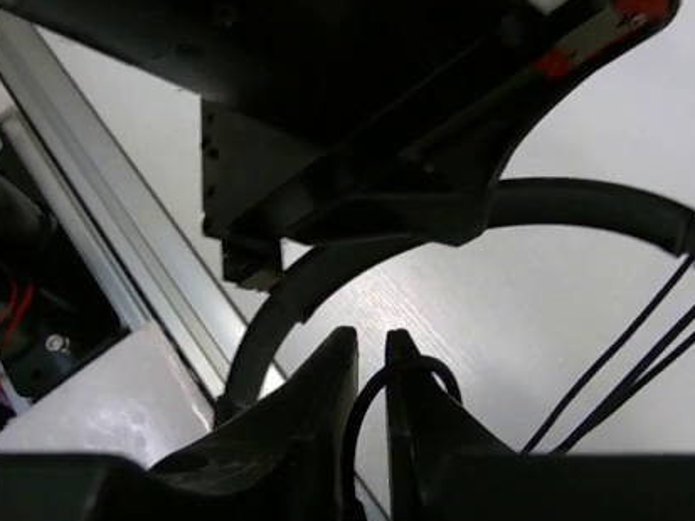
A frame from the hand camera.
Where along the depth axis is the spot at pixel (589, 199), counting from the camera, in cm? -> Around 18.6cm.
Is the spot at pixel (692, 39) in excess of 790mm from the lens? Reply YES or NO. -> NO
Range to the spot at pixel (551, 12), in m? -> Somewhere near 0.090m.
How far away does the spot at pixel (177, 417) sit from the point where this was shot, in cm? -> Around 36.1cm.
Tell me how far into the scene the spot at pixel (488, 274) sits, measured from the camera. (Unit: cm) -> 36.9cm from the camera.
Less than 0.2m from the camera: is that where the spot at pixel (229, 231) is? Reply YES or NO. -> YES
